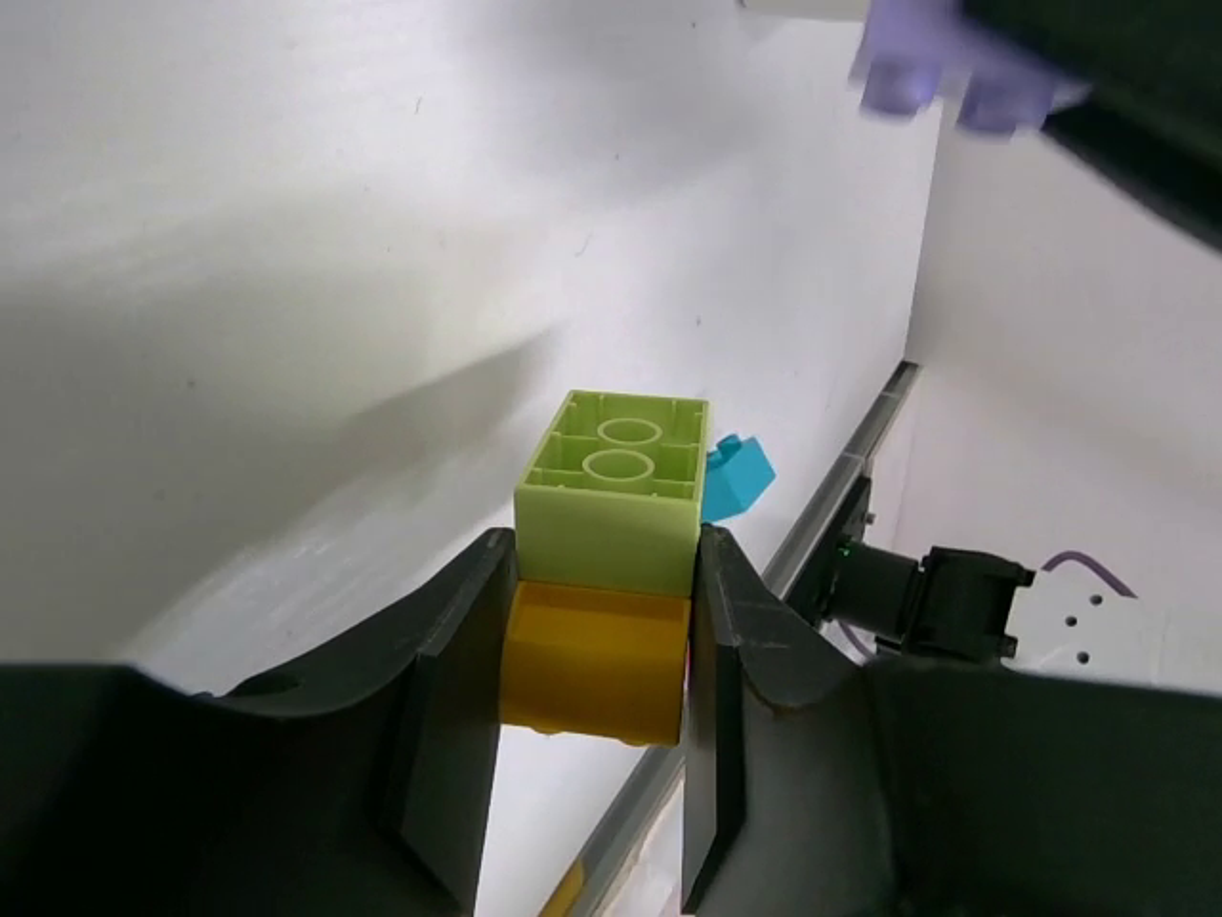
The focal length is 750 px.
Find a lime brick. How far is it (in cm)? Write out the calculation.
Location: (608, 495)
Edges: (519, 483), (702, 499)
Size in the image = √((702 - 519)² + (499 - 483)²) = 184 px
Real size ≈ 3.2 cm
Distance = focal length · real size / size in the image = 750 · 3.2 / 184 = 13.0 cm
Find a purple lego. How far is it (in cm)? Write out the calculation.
Location: (923, 52)
Edges: (862, 46), (1085, 89)
Size in the image = √((1085 - 862)² + (89 - 46)²) = 227 px
Real size ≈ 2.9 cm
Distance = focal length · real size / size in the image = 750 · 2.9 / 227 = 9.6 cm
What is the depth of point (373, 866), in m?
0.073
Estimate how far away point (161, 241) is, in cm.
11.4
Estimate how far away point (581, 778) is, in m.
0.298
